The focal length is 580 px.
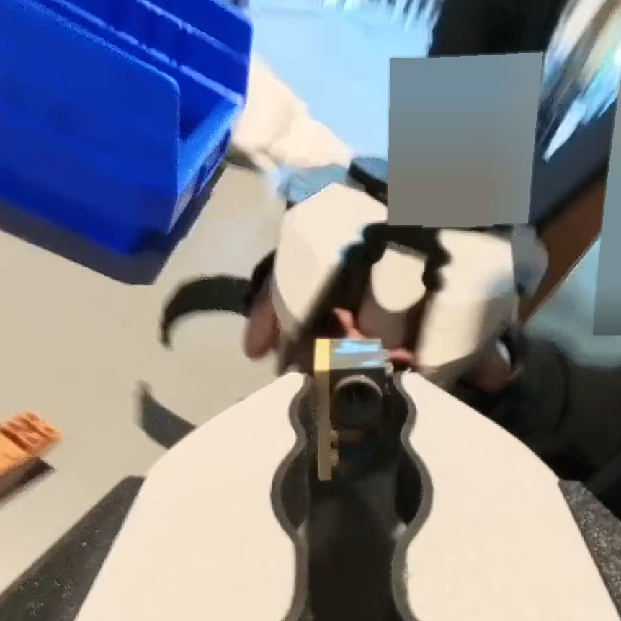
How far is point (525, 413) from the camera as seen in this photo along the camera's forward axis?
32.2 cm

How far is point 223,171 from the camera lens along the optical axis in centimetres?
51.5

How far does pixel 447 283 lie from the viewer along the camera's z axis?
16.9 cm

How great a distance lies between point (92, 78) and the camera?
0.301 m

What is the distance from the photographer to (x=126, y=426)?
253 millimetres

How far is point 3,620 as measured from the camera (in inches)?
2.63

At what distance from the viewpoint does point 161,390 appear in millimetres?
280

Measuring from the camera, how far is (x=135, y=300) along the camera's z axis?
32.6 centimetres

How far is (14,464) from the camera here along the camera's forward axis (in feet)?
0.643
